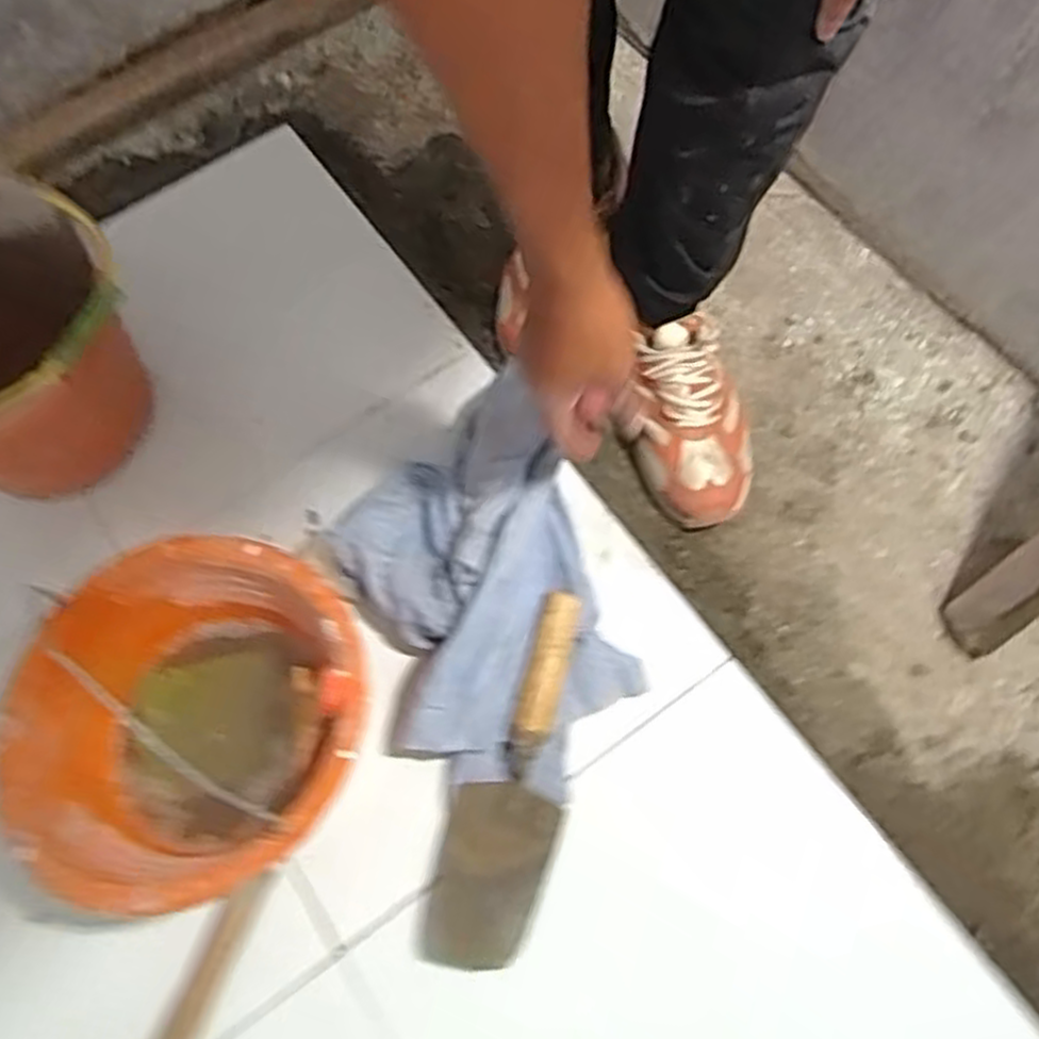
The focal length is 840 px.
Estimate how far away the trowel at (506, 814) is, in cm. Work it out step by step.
Edge pixels: (566, 591), (459, 969)
Real size ≈ 31.8 cm
Size in pixels = √((566 - 459)² + (969 - 591)²) = 393 px
Depth = focal length · real size / size in pixels = 840 · 31.8 / 393 = 68.0 cm
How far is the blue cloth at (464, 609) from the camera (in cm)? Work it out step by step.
Edge pixels: (420, 459), (555, 802)
Real size ≈ 30.9 cm
Size in pixels = √((555 - 420)² + (802 - 459)²) = 369 px
Depth = focal length · real size / size in pixels = 840 · 30.9 / 369 = 70.3 cm
